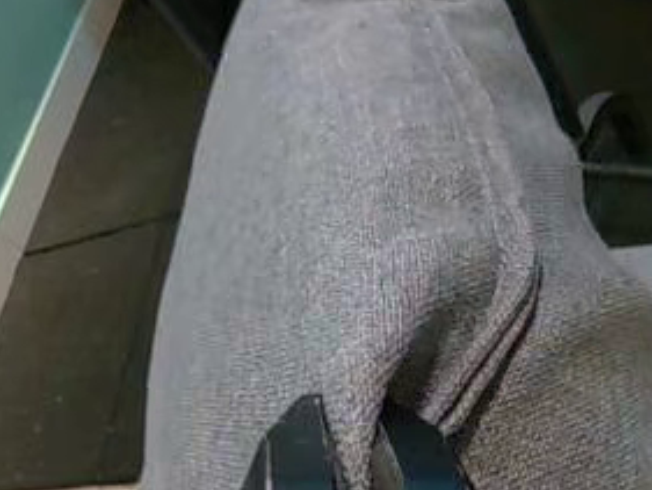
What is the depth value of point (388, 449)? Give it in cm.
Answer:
Approximately 9.5 cm
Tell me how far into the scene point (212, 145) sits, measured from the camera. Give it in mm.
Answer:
Approximately 216 mm
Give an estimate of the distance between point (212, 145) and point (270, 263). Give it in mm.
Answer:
Approximately 71 mm
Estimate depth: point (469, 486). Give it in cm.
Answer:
Approximately 8.8 cm
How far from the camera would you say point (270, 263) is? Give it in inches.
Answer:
Approximately 6.0 in
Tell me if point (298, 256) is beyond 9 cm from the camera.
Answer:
Yes
